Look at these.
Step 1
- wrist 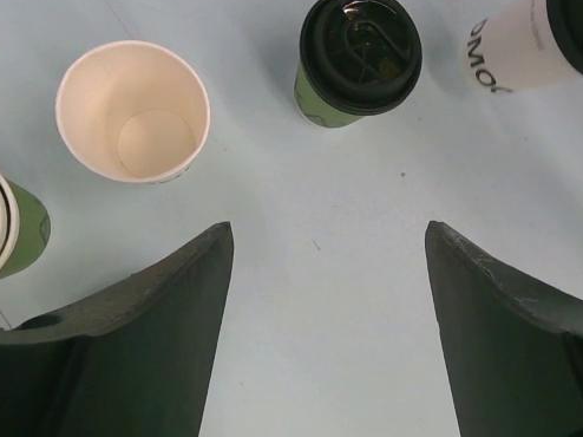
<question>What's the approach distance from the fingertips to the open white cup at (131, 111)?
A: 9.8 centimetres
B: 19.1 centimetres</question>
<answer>B: 19.1 centimetres</answer>
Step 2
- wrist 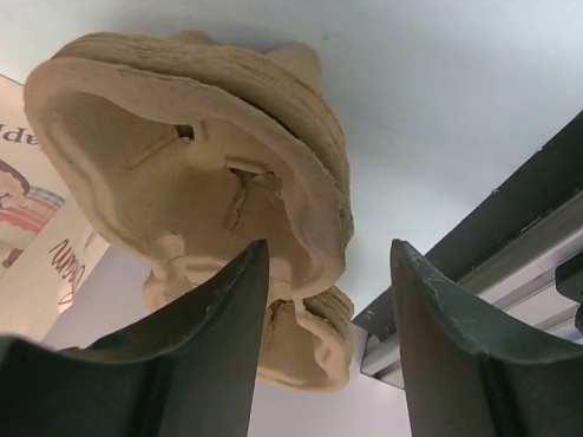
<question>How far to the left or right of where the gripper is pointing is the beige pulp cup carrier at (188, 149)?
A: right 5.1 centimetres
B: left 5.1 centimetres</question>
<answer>B: left 5.1 centimetres</answer>
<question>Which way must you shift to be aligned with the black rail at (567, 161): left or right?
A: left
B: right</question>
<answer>B: right</answer>
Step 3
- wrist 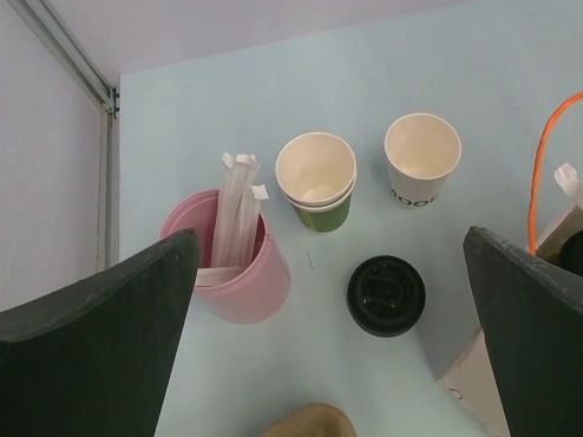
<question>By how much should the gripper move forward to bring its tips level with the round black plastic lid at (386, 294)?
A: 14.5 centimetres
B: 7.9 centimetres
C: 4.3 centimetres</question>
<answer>A: 14.5 centimetres</answer>
